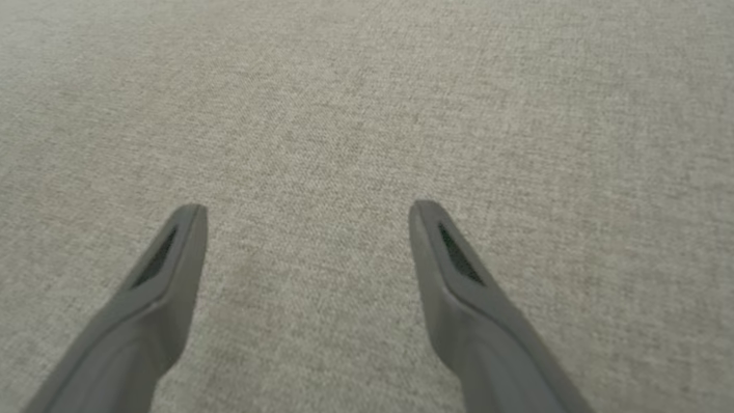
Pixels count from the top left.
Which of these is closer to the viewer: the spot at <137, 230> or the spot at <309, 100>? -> The spot at <137, 230>.
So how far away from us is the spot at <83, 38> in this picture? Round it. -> 23 cm.
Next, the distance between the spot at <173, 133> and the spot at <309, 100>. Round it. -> 5 cm.
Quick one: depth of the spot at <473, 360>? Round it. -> 8 cm.
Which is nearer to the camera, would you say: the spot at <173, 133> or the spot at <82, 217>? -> The spot at <82, 217>.
